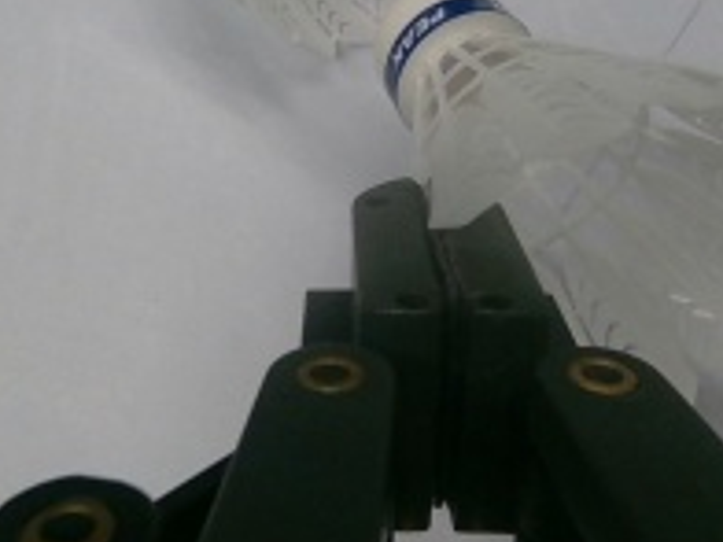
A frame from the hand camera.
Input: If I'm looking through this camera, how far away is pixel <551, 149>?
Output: The depth is 102 mm.
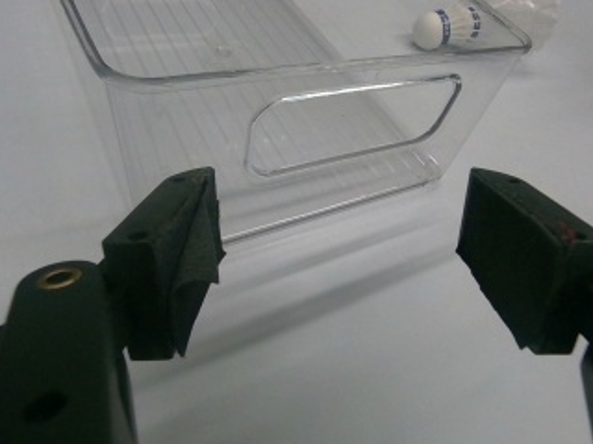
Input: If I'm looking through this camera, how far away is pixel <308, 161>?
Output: The depth is 204 mm.
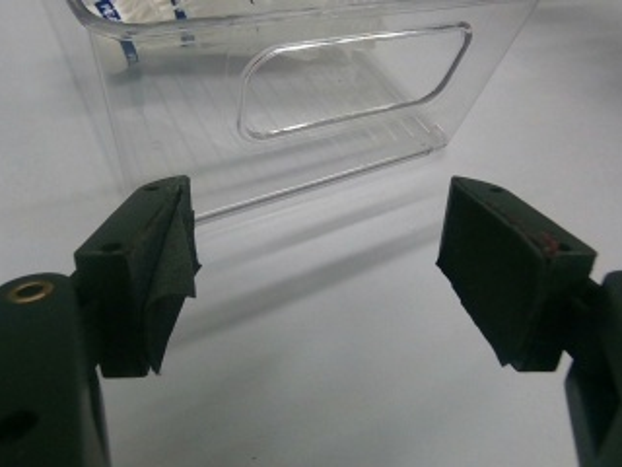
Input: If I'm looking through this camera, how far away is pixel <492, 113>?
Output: The depth is 244 mm.
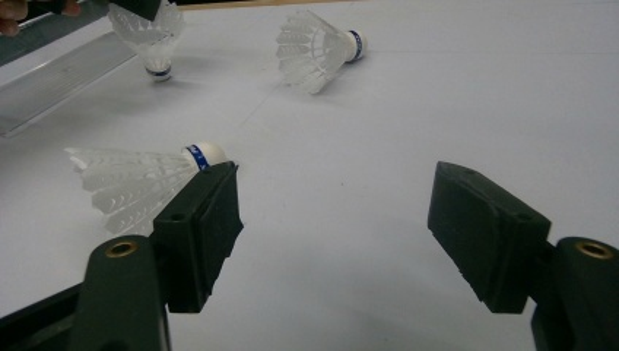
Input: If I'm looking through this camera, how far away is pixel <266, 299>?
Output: The depth is 140 mm.
